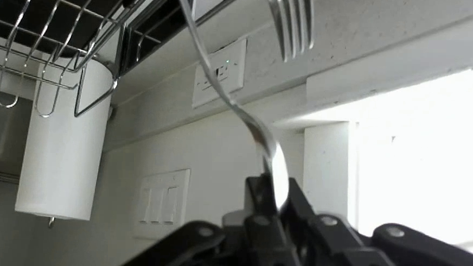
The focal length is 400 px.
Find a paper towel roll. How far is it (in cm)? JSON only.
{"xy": [65, 137], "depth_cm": 66.8}
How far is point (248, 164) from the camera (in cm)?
55.9
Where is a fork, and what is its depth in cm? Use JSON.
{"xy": [294, 34], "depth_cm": 17.9}
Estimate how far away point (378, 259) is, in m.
0.100
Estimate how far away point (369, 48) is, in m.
0.421
